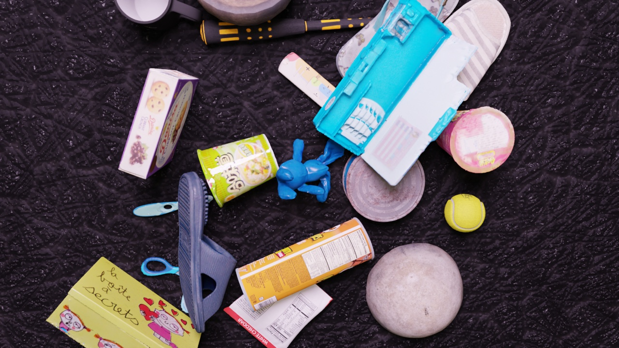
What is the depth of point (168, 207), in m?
0.73
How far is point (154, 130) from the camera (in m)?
0.63
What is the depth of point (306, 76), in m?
0.71
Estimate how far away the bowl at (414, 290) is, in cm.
77.4
